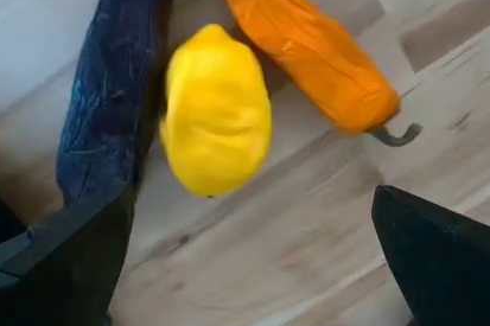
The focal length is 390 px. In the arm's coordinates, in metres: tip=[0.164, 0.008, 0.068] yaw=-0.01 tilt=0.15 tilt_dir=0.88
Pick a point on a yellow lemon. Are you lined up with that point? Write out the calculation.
Yellow lemon: at (215, 125)
Where the gripper would land: (243, 160)
Offset right in the picture ~ -0.011 m
Offset up in the picture ~ 0.014 m
Picture right, in the arm's axes = (cos(yaw), sin(yaw)) = (cos(-0.01), sin(-0.01)) = (1.000, -0.010)
Picture up, in the arm's axes = (-sin(yaw), cos(yaw)) = (0.010, 1.000)
Move = offset right * picture right + offset up * picture up = -0.011 * (1.000, -0.010) + 0.014 * (0.010, 1.000) = (-0.011, 0.014) m
Goal = tip + move = (0.164, 0.008) + (-0.011, 0.014) = (0.153, 0.022) m
Distance to move = sqrt((-0.011)**2 + 0.014**2) = 0.018 m
Lined up (within 0.02 m)? 0.018 < 0.02, so yes
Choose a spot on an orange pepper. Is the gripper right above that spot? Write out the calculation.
Orange pepper: at (301, 32)
Where the gripper would land: (243, 160)
Offset right in the picture ~ 0.026 m
Offset up in the picture ~ 0.048 m
Picture right, in the arm's axes = (cos(yaw), sin(yaw)) = (cos(-0.01), sin(-0.01)) = (1.000, -0.010)
Picture up, in the arm's axes = (-sin(yaw), cos(yaw)) = (0.010, 1.000)
Move = offset right * picture right + offset up * picture up = 0.026 * (1.000, -0.010) + 0.048 * (0.010, 1.000) = (0.026, 0.048) m
Goal = tip + move = (0.164, 0.008) + (0.026, 0.048) = (0.190, 0.056) m
Distance to move = sqrt(0.026**2 + 0.048**2) = 0.055 m
Lined up (within 0.02 m)? 0.055 >= 0.02, so no
